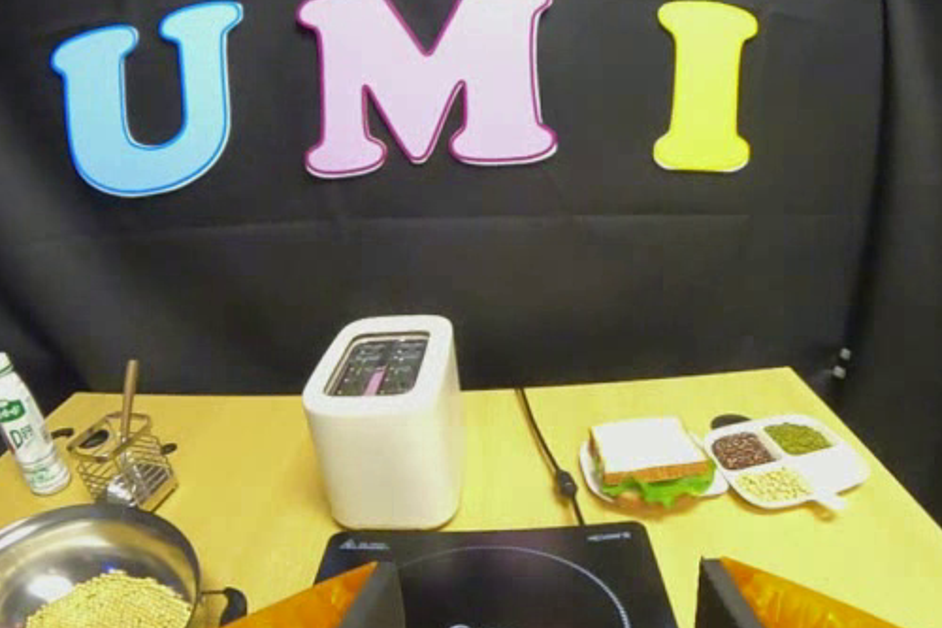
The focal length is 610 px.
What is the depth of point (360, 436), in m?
0.517
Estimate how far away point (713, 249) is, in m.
1.018
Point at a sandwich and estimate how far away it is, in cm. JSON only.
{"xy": [656, 466], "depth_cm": 58.7}
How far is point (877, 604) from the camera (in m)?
0.411
